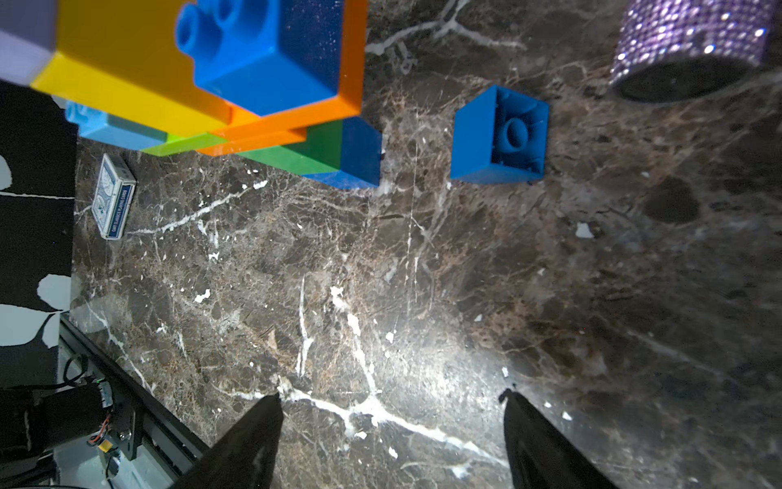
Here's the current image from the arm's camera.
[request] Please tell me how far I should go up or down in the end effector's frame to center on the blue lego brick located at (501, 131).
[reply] 8 centimetres up.
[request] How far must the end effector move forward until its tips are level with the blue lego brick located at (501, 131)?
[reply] 7 centimetres.
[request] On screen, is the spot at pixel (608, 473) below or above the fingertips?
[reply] Below.
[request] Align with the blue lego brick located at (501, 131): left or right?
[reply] Right.
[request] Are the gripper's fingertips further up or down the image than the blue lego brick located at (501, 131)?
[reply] Down.
